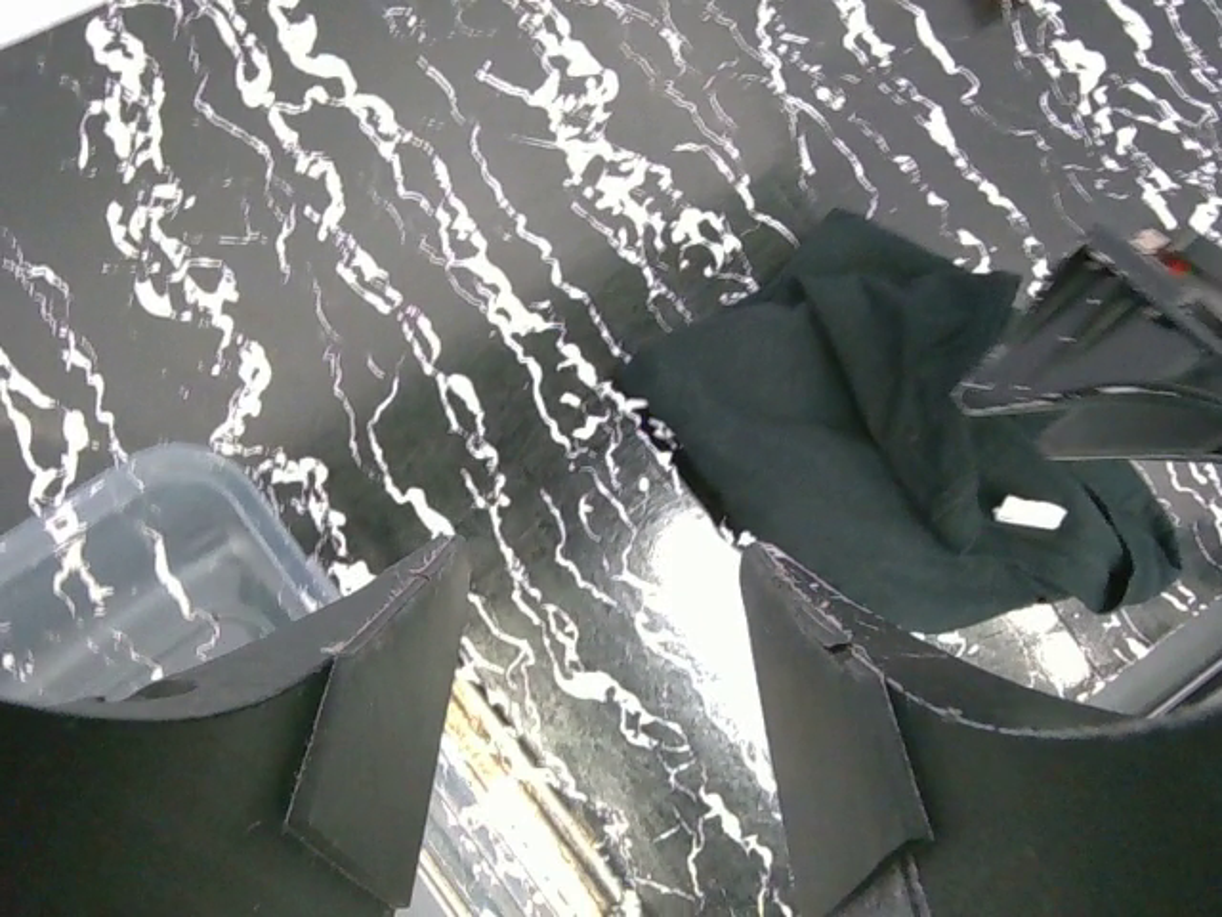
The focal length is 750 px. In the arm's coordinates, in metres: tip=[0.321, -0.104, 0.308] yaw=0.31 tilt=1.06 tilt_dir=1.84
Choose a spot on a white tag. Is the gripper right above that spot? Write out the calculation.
White tag: at (1033, 514)
Spot straight below the gripper: (566, 595)
Gap right in the picture ~ 0.253 m
Gap up in the picture ~ 0.046 m
Picture right, in the arm's axes = (cos(yaw), sin(yaw)) = (cos(0.31), sin(0.31)) = (0.952, 0.305)
Picture up, in the arm's axes = (-sin(yaw), cos(yaw)) = (-0.305, 0.952)
Move = gap right * picture right + gap up * picture up = 0.253 * (0.952, 0.305) + 0.046 * (-0.305, 0.952) = (0.227, 0.121) m
Goal = tip + move = (0.321, -0.104) + (0.227, 0.121) = (0.548, 0.017) m
Distance to move = sqrt(0.227**2 + 0.121**2) = 0.257 m
Lined up (within 0.02 m)? 0.257 >= 0.02, so no
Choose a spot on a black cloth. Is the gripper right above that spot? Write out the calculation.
Black cloth: at (812, 415)
Spot straight below the gripper: (566, 595)
Gap right in the picture ~ 0.134 m
Gap up in the picture ~ 0.101 m
Picture right, in the arm's axes = (cos(yaw), sin(yaw)) = (cos(0.31), sin(0.31)) = (0.952, 0.305)
Picture up, in the arm's axes = (-sin(yaw), cos(yaw)) = (-0.305, 0.952)
Move = gap right * picture right + gap up * picture up = 0.134 * (0.952, 0.305) + 0.101 * (-0.305, 0.952) = (0.097, 0.137) m
Goal = tip + move = (0.321, -0.104) + (0.097, 0.137) = (0.418, 0.033) m
Distance to move = sqrt(0.097**2 + 0.137**2) = 0.168 m
Lined up (within 0.02 m)? 0.168 >= 0.02, so no
